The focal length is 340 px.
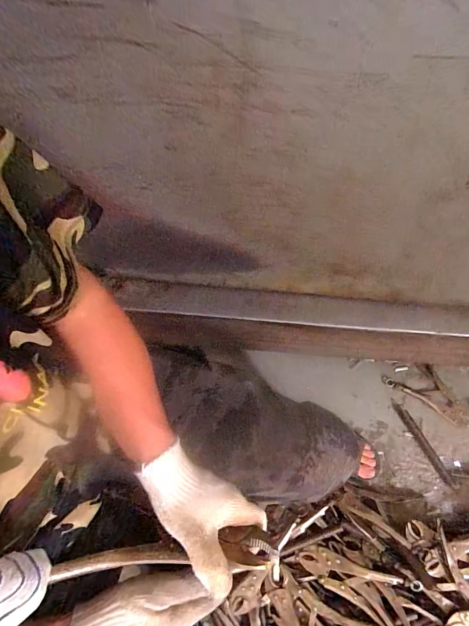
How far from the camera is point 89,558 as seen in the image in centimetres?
31.4

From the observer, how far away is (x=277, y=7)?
11.02 inches

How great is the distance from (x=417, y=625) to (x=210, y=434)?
1.946 feet

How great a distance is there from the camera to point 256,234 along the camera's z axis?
517 millimetres

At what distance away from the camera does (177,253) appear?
60.8 centimetres

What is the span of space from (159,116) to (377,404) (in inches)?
28.13

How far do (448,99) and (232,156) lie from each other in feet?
0.697

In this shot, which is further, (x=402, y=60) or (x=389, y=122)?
(x=389, y=122)

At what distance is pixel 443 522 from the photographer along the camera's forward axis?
2.064 ft

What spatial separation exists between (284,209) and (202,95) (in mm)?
158

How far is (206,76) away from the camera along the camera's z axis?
1.117 ft

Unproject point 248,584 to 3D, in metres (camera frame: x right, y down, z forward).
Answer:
(0.029, 0.542, 0.600)

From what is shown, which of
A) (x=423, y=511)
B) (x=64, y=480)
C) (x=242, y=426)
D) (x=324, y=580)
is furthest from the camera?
(x=423, y=511)

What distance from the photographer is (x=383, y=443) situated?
74.1cm

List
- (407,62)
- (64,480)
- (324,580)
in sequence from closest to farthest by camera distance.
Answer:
(407,62) → (64,480) → (324,580)

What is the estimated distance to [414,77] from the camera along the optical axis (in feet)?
0.972

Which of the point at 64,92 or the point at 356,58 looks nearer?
the point at 356,58

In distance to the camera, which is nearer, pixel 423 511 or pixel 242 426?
pixel 242 426

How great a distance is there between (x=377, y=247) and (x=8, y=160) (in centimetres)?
41.5

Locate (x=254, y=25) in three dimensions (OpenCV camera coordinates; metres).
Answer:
(0.021, -0.209, 0.294)

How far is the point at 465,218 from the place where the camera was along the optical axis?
404mm

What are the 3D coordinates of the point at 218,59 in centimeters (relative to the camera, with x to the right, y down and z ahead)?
(-0.6, -20.2, 32.3)

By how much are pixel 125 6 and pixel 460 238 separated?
42.2 centimetres
